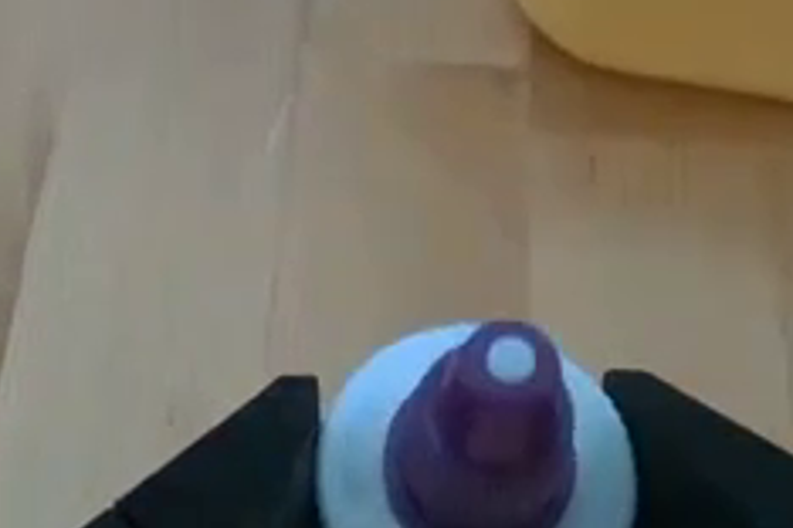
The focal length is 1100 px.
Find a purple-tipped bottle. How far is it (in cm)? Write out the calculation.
Pixel: (479, 438)
Edges: (388, 443), (571, 443)
Size in pixels = 571 - 388 = 183 px
Actual size ~ 1.4 cm
Depth = focal length * actual size / size in pixels = 1100 * 1.4 / 183 = 8.4 cm
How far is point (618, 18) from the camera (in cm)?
20.4
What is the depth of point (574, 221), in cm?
20.6
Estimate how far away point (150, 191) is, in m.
0.205
